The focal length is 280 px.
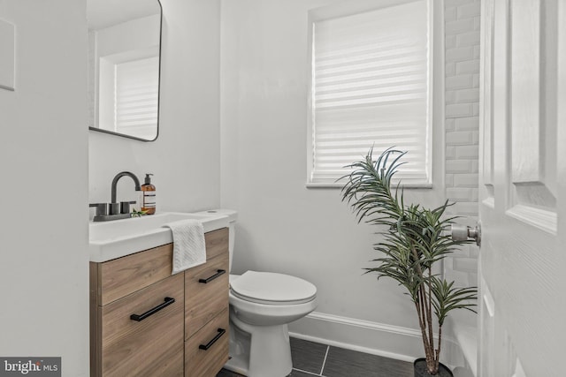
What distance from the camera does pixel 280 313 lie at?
4.63 feet

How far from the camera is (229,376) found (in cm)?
155

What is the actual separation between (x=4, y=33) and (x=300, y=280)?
160 cm

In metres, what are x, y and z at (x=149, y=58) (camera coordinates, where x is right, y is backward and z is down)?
(-0.76, -1.61, -0.74)

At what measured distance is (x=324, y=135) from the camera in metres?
2.01

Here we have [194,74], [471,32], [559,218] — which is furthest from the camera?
[194,74]

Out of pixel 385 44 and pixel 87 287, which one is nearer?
pixel 87 287

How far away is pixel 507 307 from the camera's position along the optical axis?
40 centimetres

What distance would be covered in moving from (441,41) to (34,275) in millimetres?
2078

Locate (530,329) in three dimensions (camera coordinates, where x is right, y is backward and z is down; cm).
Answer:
(26, -29, 15)

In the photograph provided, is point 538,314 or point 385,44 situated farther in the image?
point 385,44

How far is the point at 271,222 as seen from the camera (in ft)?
6.76

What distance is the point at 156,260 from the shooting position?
1.02 m

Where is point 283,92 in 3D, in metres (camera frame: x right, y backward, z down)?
(0.00, -2.02, -0.69)

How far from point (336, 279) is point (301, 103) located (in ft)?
4.04

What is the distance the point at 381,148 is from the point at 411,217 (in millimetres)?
619

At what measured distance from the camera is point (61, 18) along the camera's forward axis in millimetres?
541

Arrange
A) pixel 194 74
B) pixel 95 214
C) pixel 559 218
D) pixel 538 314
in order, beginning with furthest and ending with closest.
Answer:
pixel 194 74
pixel 95 214
pixel 538 314
pixel 559 218

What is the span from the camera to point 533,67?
0.29 metres

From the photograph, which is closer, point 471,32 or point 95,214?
point 95,214

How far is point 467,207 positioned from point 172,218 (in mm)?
1679

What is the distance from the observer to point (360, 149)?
1.92 metres

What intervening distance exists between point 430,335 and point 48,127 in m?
1.66
